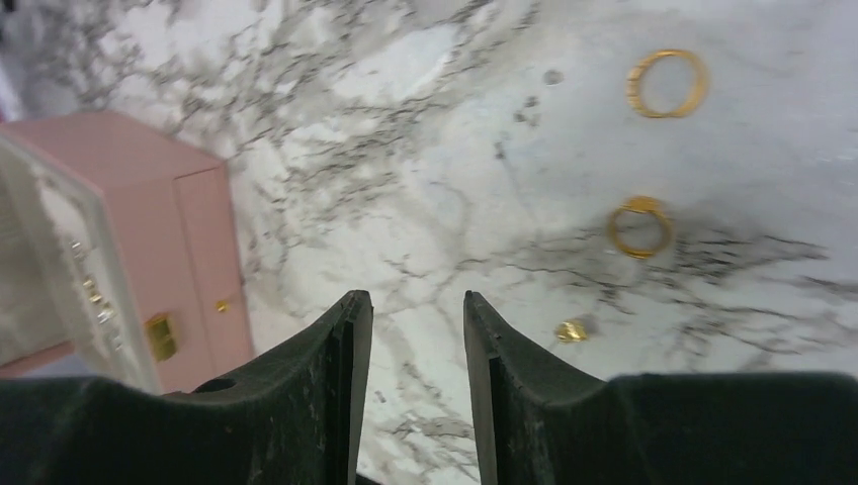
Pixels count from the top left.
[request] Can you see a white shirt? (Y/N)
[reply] N.
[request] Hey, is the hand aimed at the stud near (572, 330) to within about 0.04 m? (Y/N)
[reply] N.
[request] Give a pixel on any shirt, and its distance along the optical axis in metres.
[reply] I don't see any shirt in this image.
